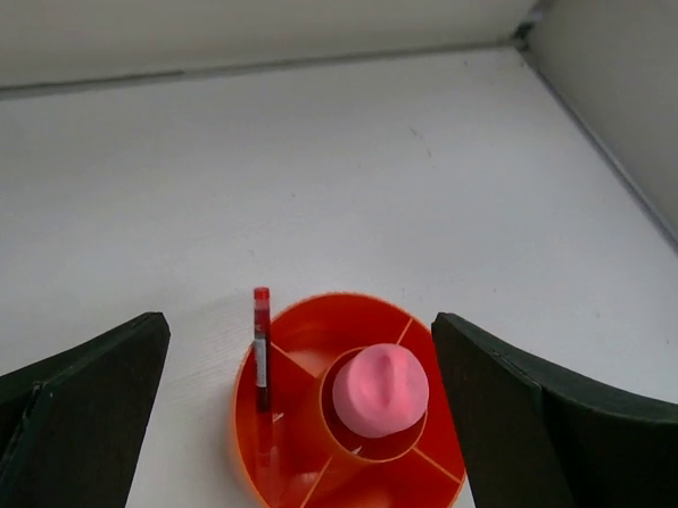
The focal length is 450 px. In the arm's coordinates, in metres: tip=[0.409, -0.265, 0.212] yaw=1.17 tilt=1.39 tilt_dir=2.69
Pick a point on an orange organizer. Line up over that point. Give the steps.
Orange organizer: at (330, 483)
Where the gripper would land: (252, 403)
Gap right in the image ≈ 0.060 m
Gap up in the image ≈ -0.040 m
Image right, in the arm's axes = (cos(yaw), sin(yaw)) = (cos(1.17), sin(1.17)) = (0.390, 0.921)
Image up, in the arm's axes = (-sin(yaw), cos(yaw)) = (-0.921, 0.390)
Move = gap right × image right + gap up × image up = 0.060 × (0.390, 0.921) + (-0.040) × (-0.921, 0.390) = (0.060, 0.040) m
Target = tip + move = (0.409, -0.265) + (0.060, 0.040) = (0.469, -0.225) m
Length of the move = √(0.060² + 0.040²) = 0.072 m
Lined up before the move (within 0.02 m)? 0.072 ≥ 0.02, so no
